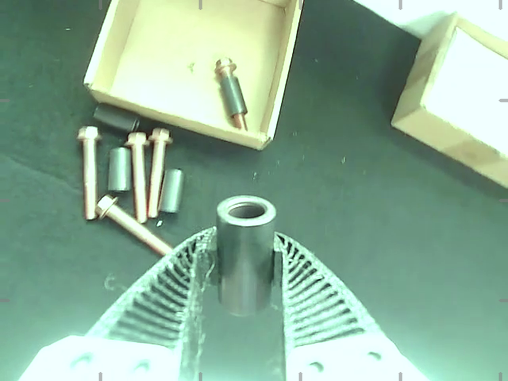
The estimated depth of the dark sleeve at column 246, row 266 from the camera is 11.7 centimeters.
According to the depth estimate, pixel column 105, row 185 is 32.5 centimeters from the camera.
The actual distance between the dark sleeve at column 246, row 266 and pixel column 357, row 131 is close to 29.7 centimeters.
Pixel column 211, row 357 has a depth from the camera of 31.2 centimeters.
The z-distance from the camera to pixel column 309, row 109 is 37.5 centimeters.
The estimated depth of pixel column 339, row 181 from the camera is 36.5 centimeters.
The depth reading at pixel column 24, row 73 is 33.4 centimeters.
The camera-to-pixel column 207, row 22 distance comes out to 36.9 centimeters.
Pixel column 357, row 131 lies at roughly 37.9 centimeters from the camera.
